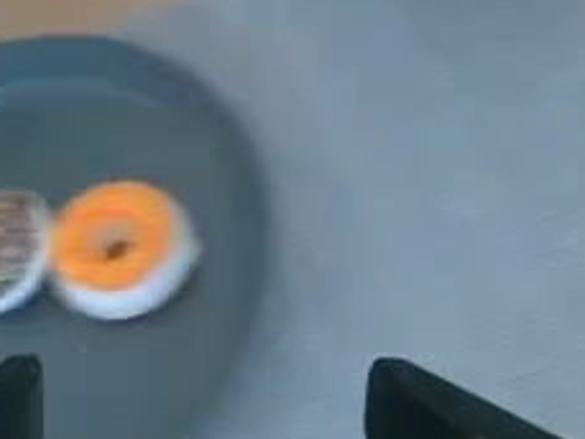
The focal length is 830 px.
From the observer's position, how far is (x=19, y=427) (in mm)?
90

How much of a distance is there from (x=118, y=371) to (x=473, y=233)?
0.406 ft

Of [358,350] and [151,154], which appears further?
[151,154]

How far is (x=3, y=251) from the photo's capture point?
0.911ft

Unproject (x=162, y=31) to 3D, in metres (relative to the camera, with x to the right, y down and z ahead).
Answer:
(-0.055, -0.078, 0.347)

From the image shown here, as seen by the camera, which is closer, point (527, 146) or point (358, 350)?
point (358, 350)

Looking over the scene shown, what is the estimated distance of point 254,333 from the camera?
0.899 ft

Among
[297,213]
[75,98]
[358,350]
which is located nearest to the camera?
[358,350]

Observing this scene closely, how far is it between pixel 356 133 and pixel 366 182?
21 mm

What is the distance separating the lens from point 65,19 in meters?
0.359

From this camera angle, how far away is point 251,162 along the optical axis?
29.4 cm

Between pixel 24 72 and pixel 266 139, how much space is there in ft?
0.351

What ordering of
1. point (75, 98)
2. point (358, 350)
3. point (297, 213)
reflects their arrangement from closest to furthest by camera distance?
point (358, 350)
point (297, 213)
point (75, 98)

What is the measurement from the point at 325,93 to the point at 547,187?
8.4 cm

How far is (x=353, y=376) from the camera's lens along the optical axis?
0.865 ft

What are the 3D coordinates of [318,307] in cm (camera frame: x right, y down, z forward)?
(0.7, 2.9, 27.7)

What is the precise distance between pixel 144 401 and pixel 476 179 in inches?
5.20

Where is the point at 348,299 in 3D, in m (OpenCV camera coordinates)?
(0.017, 0.026, 0.277)

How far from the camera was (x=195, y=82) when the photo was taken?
0.313 metres

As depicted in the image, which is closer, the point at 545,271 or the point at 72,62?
the point at 545,271

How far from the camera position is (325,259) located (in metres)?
0.285

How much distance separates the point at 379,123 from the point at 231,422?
0.392 feet

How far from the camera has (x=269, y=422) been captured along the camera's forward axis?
0.259 m
